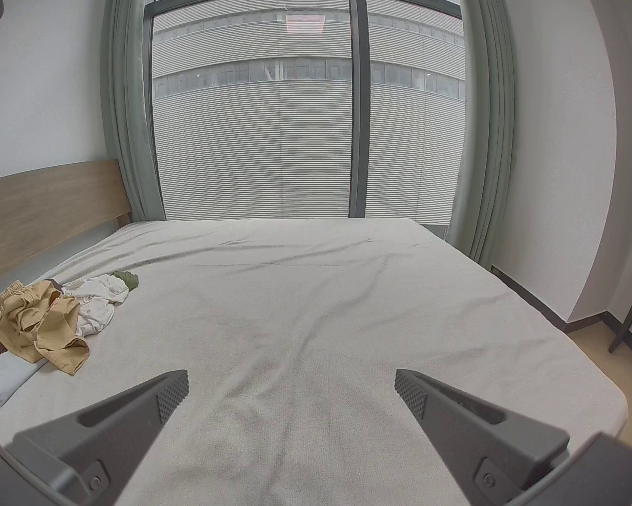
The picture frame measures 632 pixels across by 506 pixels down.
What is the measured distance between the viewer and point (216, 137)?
50.92 inches

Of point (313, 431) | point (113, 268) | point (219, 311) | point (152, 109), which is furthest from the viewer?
point (152, 109)

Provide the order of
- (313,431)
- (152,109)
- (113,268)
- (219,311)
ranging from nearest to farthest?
(313,431), (219,311), (113,268), (152,109)

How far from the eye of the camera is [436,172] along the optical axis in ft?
4.511

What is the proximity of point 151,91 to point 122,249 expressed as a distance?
1172 mm

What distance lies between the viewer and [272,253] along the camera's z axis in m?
0.853

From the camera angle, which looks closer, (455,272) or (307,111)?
(455,272)

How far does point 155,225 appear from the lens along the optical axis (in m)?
1.202

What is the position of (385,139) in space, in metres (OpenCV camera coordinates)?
(0.440, -0.702, 1.300)

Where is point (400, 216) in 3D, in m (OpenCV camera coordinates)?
(0.576, -0.245, 1.491)

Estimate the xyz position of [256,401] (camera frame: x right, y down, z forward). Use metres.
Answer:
(-0.091, 0.239, 0.308)

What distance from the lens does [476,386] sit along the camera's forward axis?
1.082 ft

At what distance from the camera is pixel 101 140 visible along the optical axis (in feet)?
3.290

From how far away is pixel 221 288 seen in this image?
0.615 m

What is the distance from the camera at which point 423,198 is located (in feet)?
4.720

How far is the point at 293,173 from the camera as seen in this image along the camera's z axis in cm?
143.3

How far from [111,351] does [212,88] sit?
61.38 inches

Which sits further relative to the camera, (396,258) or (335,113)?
(335,113)

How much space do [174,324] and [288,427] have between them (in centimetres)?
36.4

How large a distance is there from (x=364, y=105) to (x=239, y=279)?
1.223 m

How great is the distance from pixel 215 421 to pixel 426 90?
180.1 cm

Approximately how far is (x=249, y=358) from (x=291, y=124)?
4.542ft

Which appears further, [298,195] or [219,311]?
[298,195]
